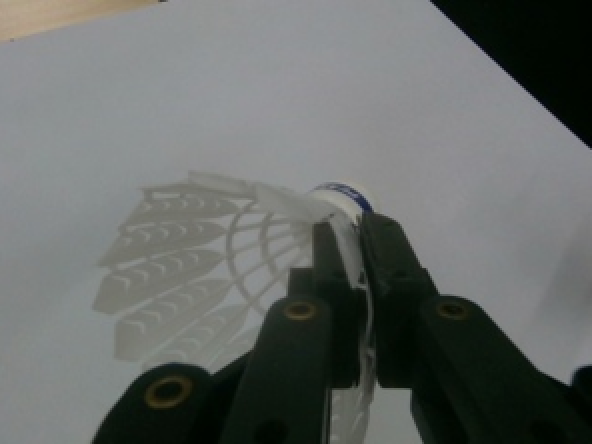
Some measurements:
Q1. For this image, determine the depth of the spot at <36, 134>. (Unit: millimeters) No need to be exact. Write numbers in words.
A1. two hundred fifty-three millimetres

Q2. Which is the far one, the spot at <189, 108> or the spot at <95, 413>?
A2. the spot at <189, 108>

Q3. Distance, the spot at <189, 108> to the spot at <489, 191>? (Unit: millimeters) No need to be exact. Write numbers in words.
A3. two hundred sixty millimetres

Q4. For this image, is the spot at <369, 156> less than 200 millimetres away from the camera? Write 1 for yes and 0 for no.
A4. 0

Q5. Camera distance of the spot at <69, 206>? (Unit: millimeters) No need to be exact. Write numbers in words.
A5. two hundred forty millimetres

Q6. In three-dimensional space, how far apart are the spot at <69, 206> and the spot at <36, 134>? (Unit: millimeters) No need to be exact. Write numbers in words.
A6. fifty-four millimetres

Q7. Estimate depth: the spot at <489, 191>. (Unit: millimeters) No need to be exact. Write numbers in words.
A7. three hundred forty-seven millimetres

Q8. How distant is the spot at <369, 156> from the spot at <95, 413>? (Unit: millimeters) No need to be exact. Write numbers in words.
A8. two hundred forty-nine millimetres

